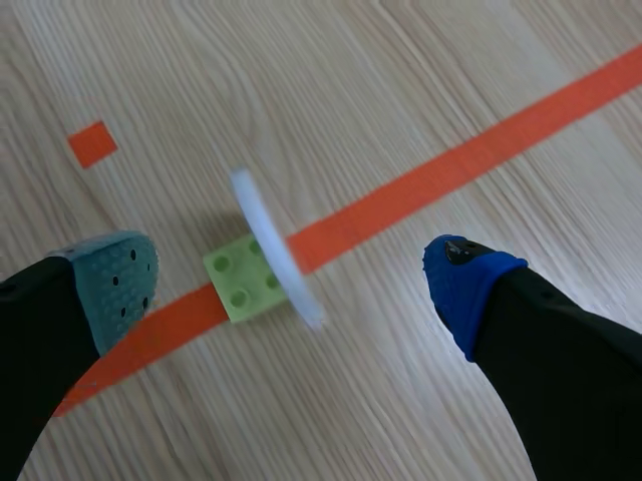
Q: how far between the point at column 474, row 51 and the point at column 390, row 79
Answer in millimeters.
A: 55
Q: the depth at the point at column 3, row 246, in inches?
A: 8
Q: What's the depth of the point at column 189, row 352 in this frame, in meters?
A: 0.18
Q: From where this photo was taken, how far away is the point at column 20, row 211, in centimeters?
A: 20
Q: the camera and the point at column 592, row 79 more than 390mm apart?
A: No
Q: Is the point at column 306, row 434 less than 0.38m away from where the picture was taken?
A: Yes
